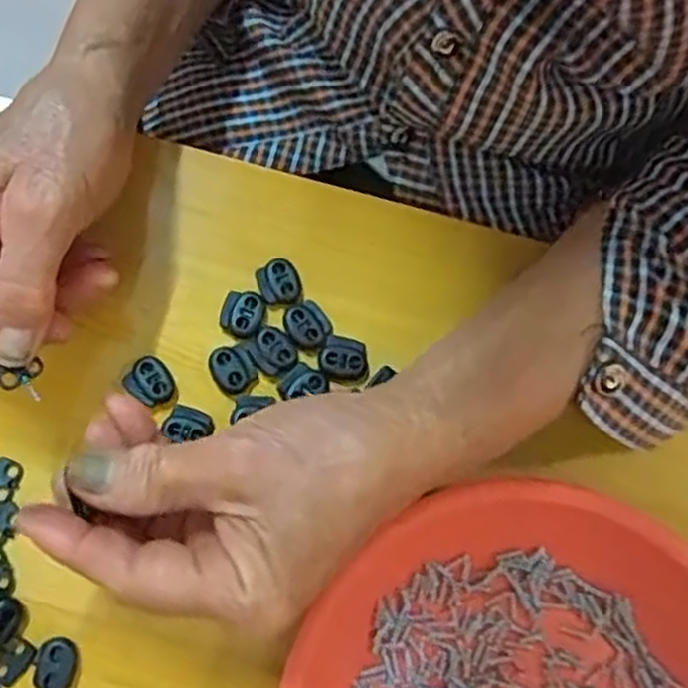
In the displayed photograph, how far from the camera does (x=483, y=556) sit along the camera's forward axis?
1.105ft

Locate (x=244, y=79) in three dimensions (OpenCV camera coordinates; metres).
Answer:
(-0.054, -0.143, 0.407)

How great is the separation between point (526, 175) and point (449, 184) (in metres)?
0.04

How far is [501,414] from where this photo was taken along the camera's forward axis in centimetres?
28.6

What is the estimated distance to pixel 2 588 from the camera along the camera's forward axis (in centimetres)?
30.4

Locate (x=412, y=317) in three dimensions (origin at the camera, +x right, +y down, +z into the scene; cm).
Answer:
(3.0, -1.2, 36.0)

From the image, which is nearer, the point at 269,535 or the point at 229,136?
the point at 269,535

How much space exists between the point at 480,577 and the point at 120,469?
163mm

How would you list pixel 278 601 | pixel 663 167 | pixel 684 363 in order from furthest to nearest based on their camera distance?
1. pixel 663 167
2. pixel 684 363
3. pixel 278 601

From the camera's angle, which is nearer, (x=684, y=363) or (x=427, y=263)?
(x=684, y=363)

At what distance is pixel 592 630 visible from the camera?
1.114 feet

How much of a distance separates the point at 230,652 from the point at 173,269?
167 millimetres

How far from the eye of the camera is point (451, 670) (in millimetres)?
326

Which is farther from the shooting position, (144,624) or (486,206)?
(486,206)

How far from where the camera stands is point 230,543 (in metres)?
0.25

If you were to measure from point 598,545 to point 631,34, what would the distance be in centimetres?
20.4

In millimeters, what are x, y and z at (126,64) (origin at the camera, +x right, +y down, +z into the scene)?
(-88, -114, 300)

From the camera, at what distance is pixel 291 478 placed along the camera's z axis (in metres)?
0.25

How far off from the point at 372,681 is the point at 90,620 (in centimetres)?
11.7

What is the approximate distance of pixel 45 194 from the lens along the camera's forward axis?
0.862 feet

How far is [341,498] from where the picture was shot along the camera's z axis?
25.1 cm

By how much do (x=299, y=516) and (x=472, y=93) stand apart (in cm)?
19.3

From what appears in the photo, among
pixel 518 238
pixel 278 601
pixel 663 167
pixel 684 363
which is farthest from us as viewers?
pixel 518 238
